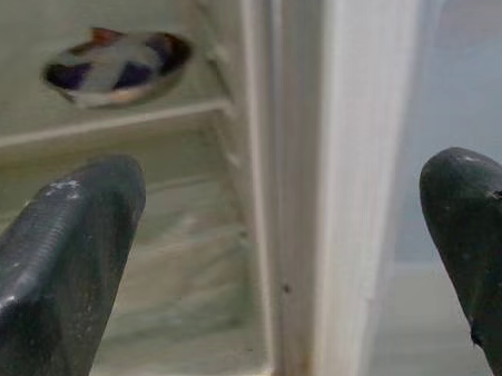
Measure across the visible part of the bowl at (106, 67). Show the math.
Real size: about 14.7 cm
Endpoints: (43, 67), (184, 67)
Size in pixels = 184 - 43 = 141 px
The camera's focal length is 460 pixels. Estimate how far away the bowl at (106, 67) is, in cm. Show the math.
Distance from the camera = focal length * real size / size in pixels = 460 * 14.7 / 141 = 48.0 cm
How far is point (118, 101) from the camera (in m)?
0.451
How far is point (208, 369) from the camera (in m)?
0.663
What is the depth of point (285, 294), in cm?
48.1
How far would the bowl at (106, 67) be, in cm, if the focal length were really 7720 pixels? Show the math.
Distance from the camera = focal length * real size / size in pixels = 7720 * 14.7 / 141 = 804.9 cm
